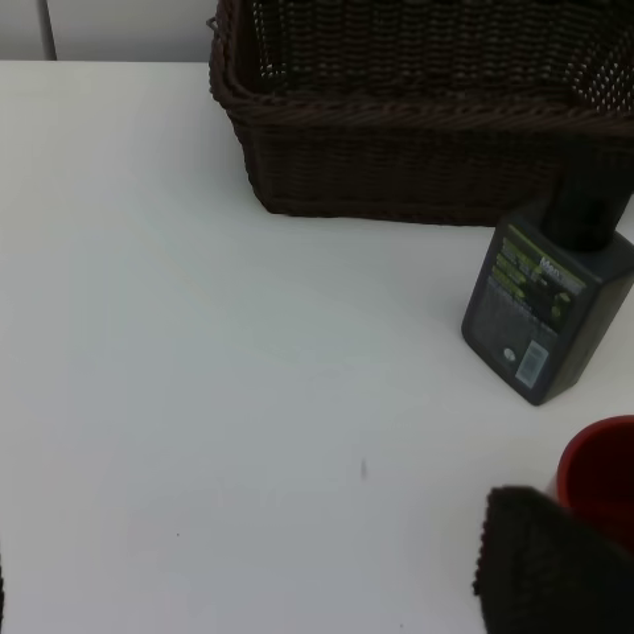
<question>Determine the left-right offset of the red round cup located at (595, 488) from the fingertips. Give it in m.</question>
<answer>0.173 m right.</answer>
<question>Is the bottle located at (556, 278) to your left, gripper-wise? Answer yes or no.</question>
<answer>No.</answer>
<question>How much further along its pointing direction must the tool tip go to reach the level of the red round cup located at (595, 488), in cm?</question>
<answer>That'd be 21.4 cm.</answer>
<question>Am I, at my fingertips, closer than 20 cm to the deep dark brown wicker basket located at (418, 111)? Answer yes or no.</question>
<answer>No.</answer>
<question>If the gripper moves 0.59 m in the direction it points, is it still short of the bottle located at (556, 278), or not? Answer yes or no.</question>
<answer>No.</answer>
